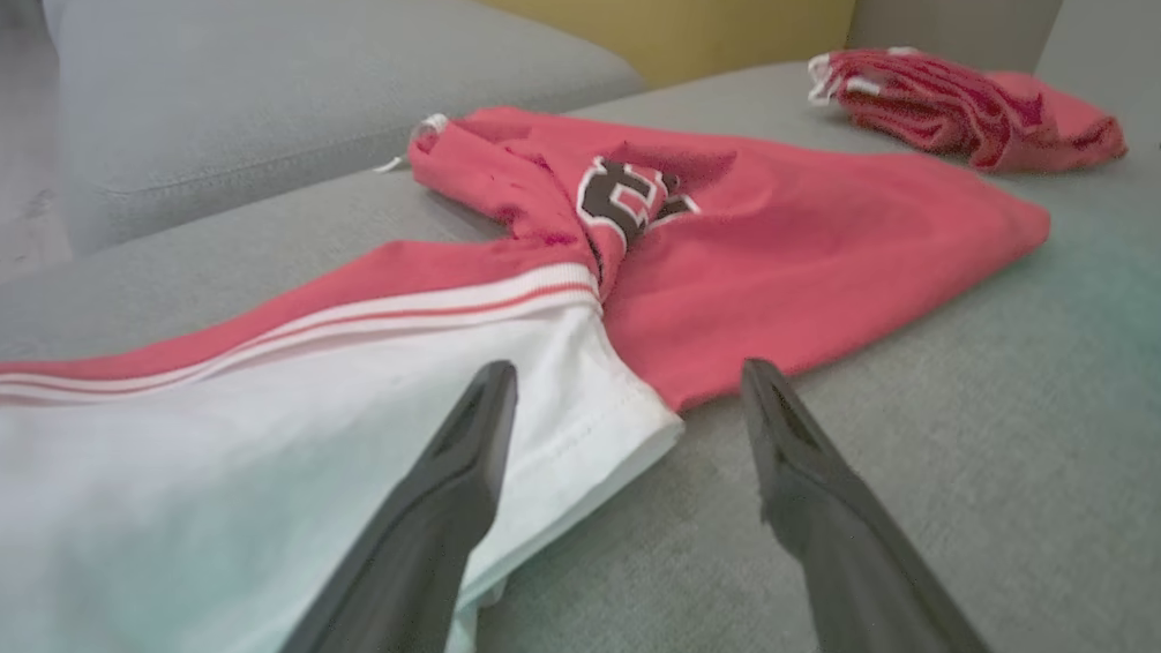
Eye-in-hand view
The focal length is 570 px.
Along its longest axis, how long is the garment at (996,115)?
7.8 inches
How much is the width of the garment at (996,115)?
1.8 inches
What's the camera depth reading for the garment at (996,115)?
12.1 inches
